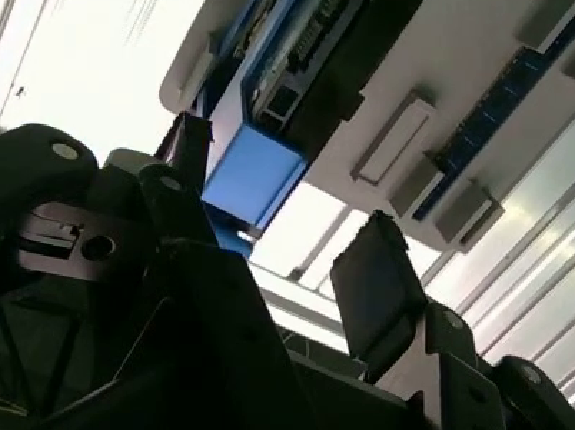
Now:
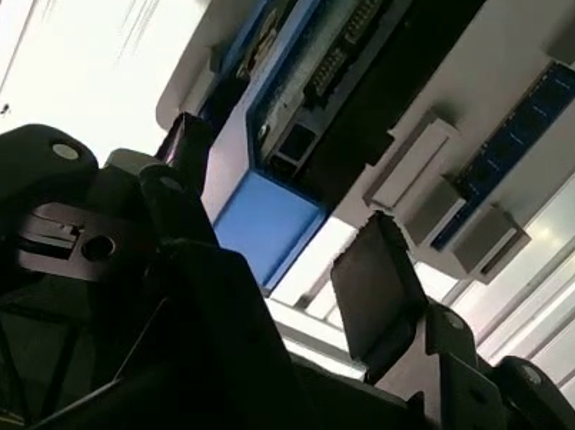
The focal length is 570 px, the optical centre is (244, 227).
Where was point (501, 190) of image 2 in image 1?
[477, 165]
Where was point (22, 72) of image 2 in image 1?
[36, 56]
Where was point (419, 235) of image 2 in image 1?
[402, 207]
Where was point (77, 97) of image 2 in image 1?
[87, 80]
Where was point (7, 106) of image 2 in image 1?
[23, 88]
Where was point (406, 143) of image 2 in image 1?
[389, 122]
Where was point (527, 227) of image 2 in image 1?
[503, 202]
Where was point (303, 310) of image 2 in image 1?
[296, 281]
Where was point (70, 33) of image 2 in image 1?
[81, 20]
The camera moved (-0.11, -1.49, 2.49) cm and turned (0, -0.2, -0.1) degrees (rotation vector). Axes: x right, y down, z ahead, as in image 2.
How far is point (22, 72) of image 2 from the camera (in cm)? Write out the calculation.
Match in image 1: (36, 56)
Lens distortion: small
With the camera's turn undone = (36, 56) rotated by (0, 0.2, 0.1) degrees = (39, 56)
Shift in x = 39 − 22 = 17 px
Pixels from centre = 39 − 244 = -205 px
Depth = (focal length × move right − pixels from centre × move ahead) / shift = (570 × (-0.11) − (-205) × 2.49) / 17 = (-62.7 − (-510.45)) / 17 = 447.75 / 17 = 26.3 cm
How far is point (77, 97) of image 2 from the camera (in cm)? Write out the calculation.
Match in image 1: (87, 80)
Lens distortion: small
With the camera's turn undone = (87, 80) rotated by (0, 0.2, 0.1) degrees = (89, 80)
Shift in y = 80 − 97 = -17 px
Pixels from centre = 80 − 227 = -147 px
Depth = (focal length × move down − pixels from centre × move ahead) / shift = (570 × (-1.49) − (-147) × 2.49) / (-17) = (-849.3 − (-366.03)) / (-17) = -483.27 / (-17) = 28.4 cm
